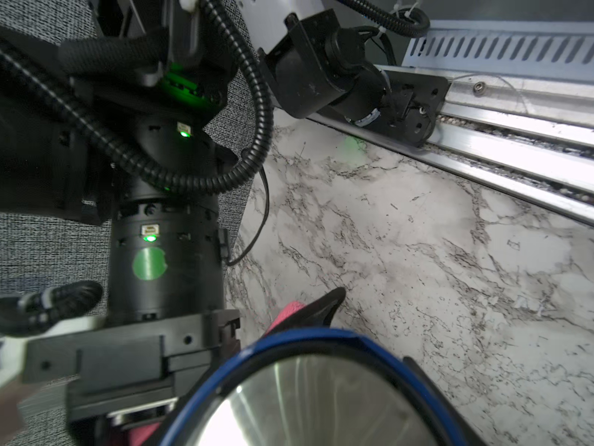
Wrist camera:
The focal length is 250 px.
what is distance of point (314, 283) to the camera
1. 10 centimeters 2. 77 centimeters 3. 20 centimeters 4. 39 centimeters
4
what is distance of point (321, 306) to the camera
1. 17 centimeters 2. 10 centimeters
1
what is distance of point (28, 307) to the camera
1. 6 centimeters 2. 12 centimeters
2
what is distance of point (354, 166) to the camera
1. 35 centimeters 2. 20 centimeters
1
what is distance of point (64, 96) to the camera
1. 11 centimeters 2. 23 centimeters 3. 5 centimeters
1
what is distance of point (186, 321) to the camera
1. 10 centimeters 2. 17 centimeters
1
